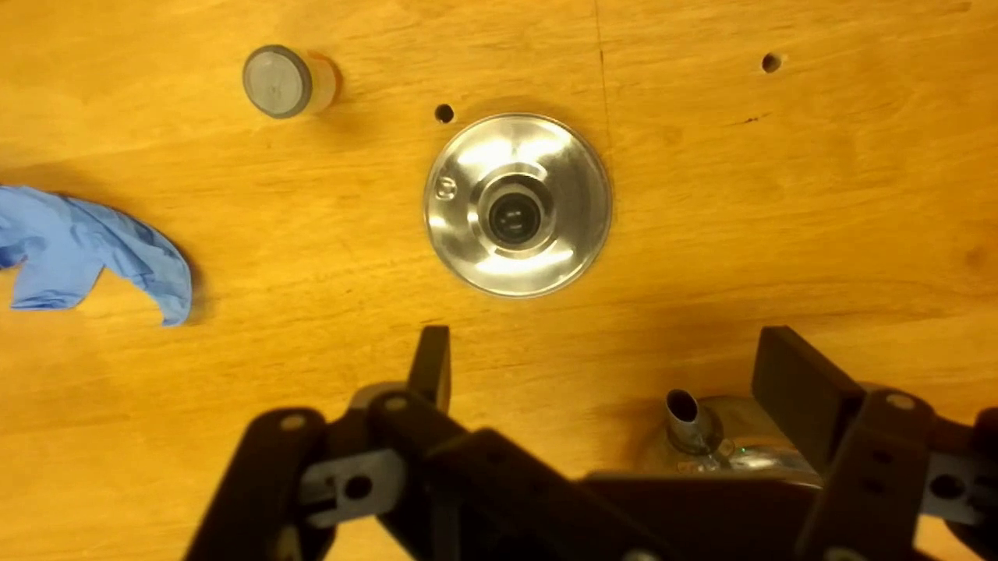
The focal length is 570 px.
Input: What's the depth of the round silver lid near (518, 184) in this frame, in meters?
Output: 0.274 m.
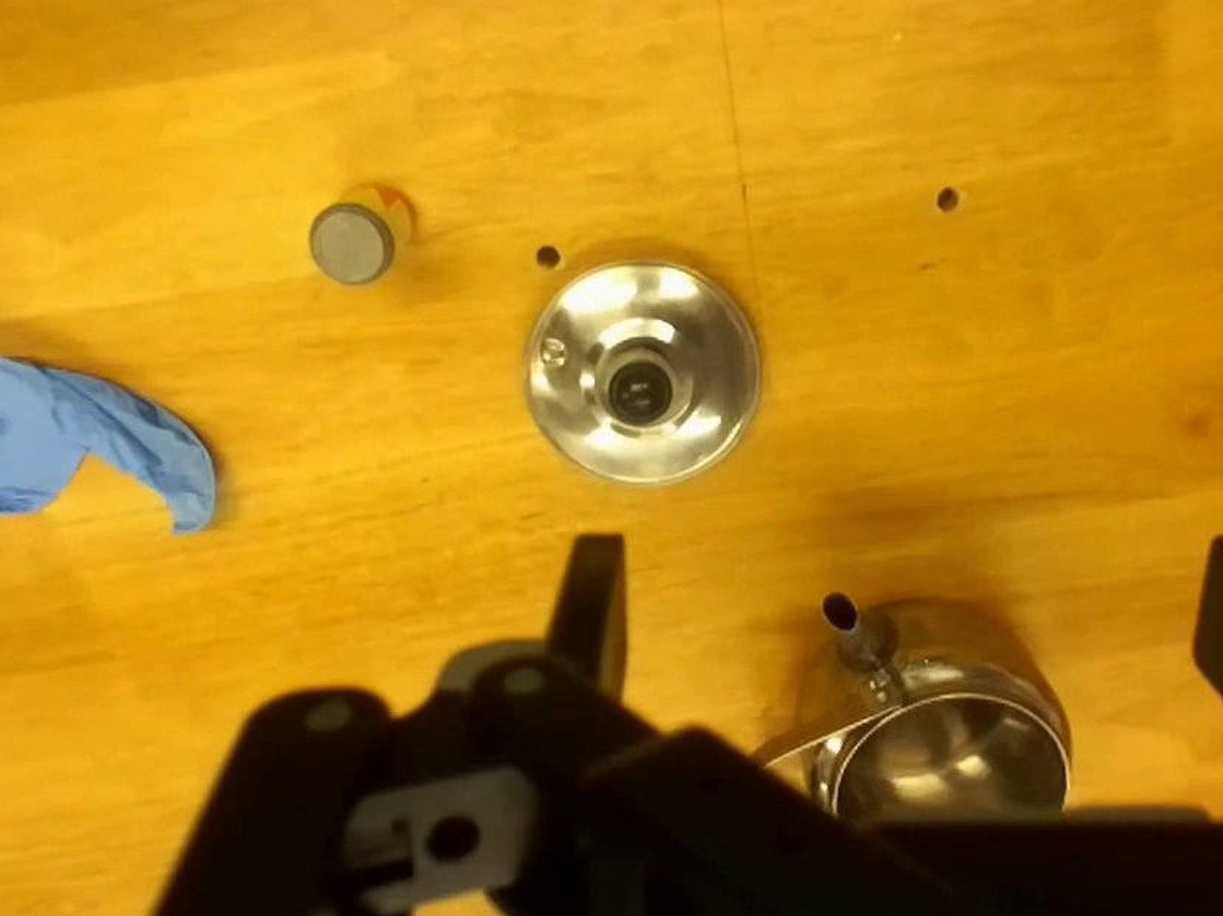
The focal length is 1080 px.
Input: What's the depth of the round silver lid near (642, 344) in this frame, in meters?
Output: 0.419 m.
